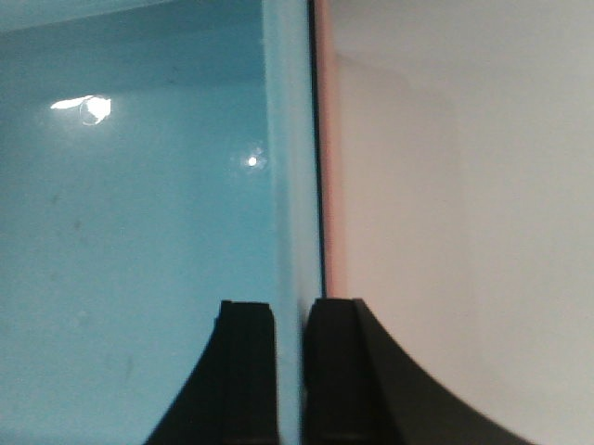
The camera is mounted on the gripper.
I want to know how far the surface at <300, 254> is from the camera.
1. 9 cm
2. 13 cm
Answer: 2. 13 cm
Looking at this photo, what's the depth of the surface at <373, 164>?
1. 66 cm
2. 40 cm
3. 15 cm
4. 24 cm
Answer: 4. 24 cm
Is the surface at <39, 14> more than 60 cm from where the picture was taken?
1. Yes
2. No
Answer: 2. No
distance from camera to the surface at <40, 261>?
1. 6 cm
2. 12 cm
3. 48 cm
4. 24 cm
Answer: 4. 24 cm
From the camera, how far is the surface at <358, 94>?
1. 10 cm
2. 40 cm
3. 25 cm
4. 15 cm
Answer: 3. 25 cm
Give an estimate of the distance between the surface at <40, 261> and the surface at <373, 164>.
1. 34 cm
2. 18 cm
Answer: 2. 18 cm
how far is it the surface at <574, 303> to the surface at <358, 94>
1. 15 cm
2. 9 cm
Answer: 1. 15 cm
